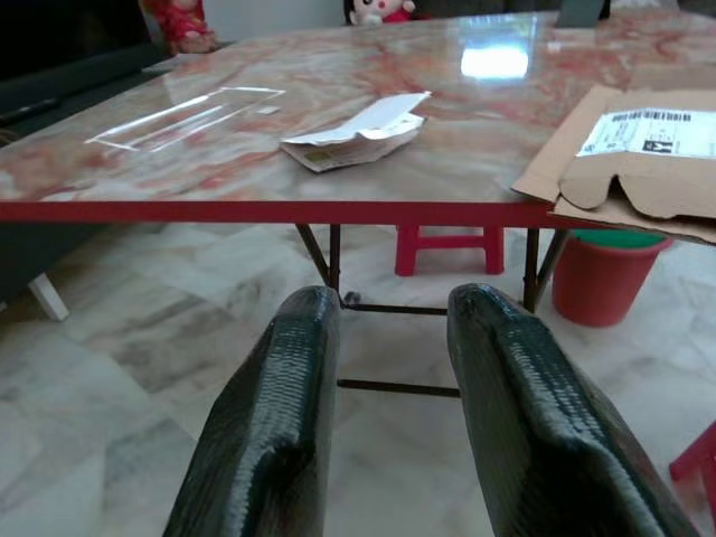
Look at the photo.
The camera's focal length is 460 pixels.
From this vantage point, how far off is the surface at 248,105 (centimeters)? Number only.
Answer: 52.4
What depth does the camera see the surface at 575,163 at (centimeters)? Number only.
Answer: 30.7
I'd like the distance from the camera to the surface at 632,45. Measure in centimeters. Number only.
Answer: 62.3
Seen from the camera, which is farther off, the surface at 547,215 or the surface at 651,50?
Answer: surface at 651,50
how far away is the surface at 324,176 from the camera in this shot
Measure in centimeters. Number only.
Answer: 34.3
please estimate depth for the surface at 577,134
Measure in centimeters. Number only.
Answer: 35.3
